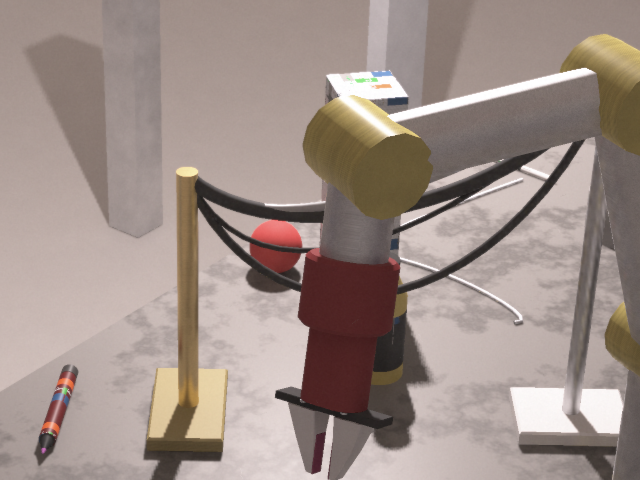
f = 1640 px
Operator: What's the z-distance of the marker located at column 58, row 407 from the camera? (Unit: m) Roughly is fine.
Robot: roughly 1.5 m
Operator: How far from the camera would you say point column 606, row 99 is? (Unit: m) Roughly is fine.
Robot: roughly 1.1 m
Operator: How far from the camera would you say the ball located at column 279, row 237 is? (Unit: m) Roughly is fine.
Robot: roughly 1.7 m
